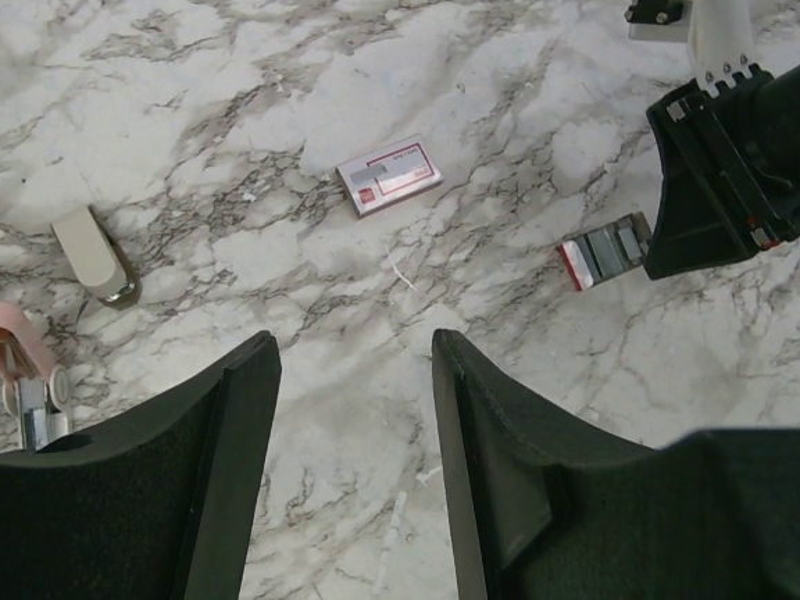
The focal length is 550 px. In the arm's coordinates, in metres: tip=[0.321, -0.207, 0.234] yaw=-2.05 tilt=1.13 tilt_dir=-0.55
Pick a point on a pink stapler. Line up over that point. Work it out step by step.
Pink stapler: pixel (35, 381)
Where the gripper would land: (314, 382)
Error right in the image ≈ -0.161 m
Error up in the image ≈ -0.003 m
Image right, in the arm's axes = (cos(yaw), sin(yaw)) = (cos(-2.05), sin(-2.05)) = (-0.461, -0.887)
Image up, in the arm's axes = (-sin(yaw), cos(yaw)) = (0.887, -0.461)
Move = error right · image right + error up · image up = -0.161 · (-0.461, -0.887) + (-0.003) · (0.887, -0.461) = (0.072, 0.144) m
Target = tip + move = (0.321, -0.207) + (0.072, 0.144) = (0.393, -0.063) m
Length of the move = √(0.072² + 0.144²) = 0.161 m
Lined up to begin with (within 0.02 m)? 0.161 ≥ 0.02, so no
